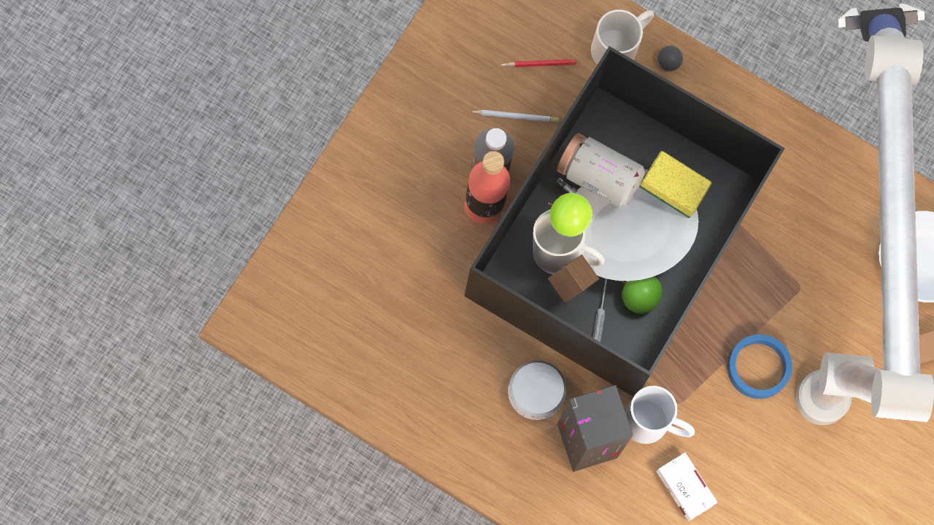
Prompt: how far away is the can at [537, 390] from the camera in this shot
Give it in feet. Use a full sentence.
Response: The distance from the camera to the can at [537, 390] comes out to 11.1ft.

Prompt: Please verify whether the lens is less than 20ft from the mug at [559, 246]. Write 1 for yes and 0 for no.
Response: 1

Prompt: What distance separates the jar at [600, 170] from the camera in feet? Answer in a sentence.
Response: From the viewpoint of this photo, the jar at [600, 170] is 11.1ft away.

Prompt: How much distance lies between the can at [537, 390] and the jar at [600, 170], point to point in feet? Answer in a sentence.
Response: The actual distance between the can at [537, 390] and the jar at [600, 170] is close to 1.1ft.

Prompt: Tell me which of the spot at [817, 316] and the spot at [159, 179] is more distant from the lens. Answer in a sentence.
Response: Comparing the spot at [817, 316] with the spot at [159, 179], the object at greater depth is the spot at [159, 179].

Prompt: which of the spot at [767, 70] and the spot at [721, 270] does the camera see from farther away
Answer in a sentence.
Response: Between the spot at [721, 270] and the spot at [767, 70], the one that lies farther from the camera is the spot at [767, 70].

Prompt: At what distance from the camera does the spot at [206, 306] appear in feet? Answer in a sentence.
Response: Looking through the camera, the spot at [206, 306] is about 14.2ft away.

Prompt: the depth at the spot at [588, 163] in feet? Answer in a sentence.
Response: The spot at [588, 163] has a depth from the camera of 11.1ft.

